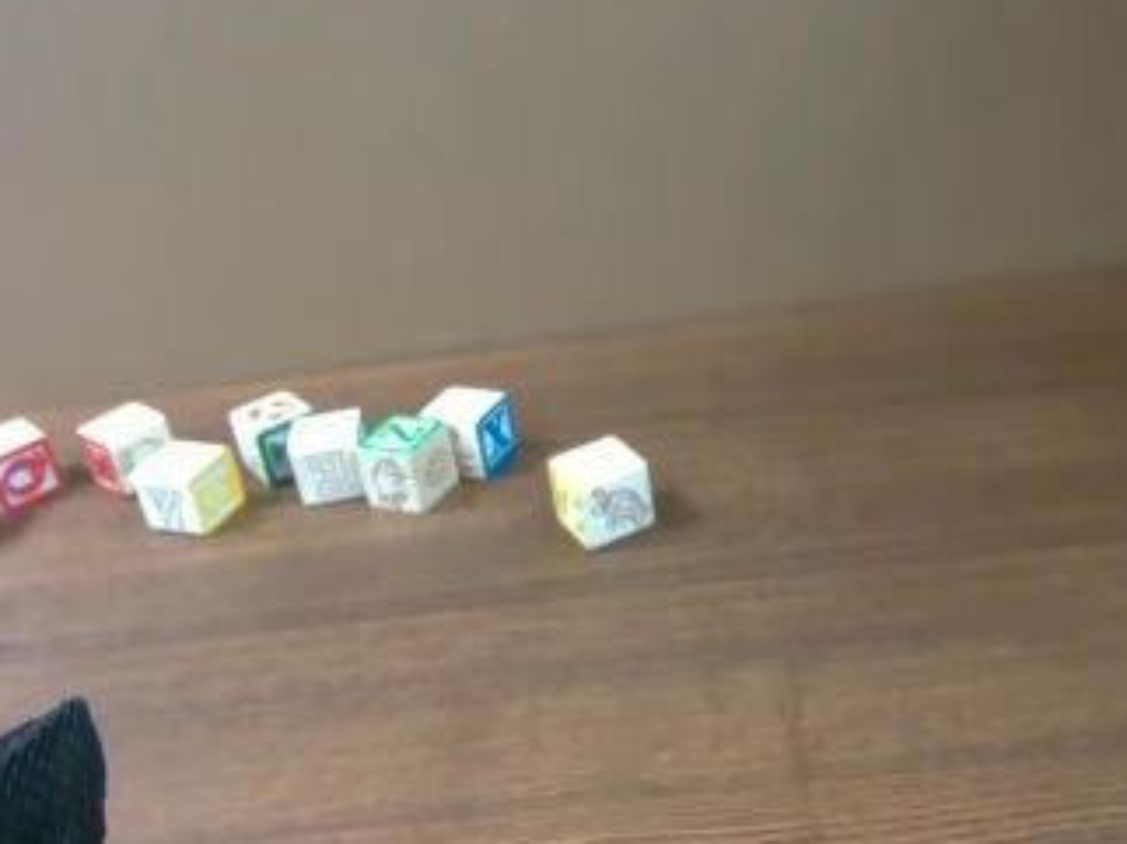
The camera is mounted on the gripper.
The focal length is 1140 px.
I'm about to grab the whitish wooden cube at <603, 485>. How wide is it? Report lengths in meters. 0.04 m
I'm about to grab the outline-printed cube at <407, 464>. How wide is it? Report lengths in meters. 0.04 m
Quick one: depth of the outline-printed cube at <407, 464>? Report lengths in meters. 0.48 m
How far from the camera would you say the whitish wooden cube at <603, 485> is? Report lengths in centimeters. 44 cm
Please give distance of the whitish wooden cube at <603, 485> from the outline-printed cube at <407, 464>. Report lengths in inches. 4 in
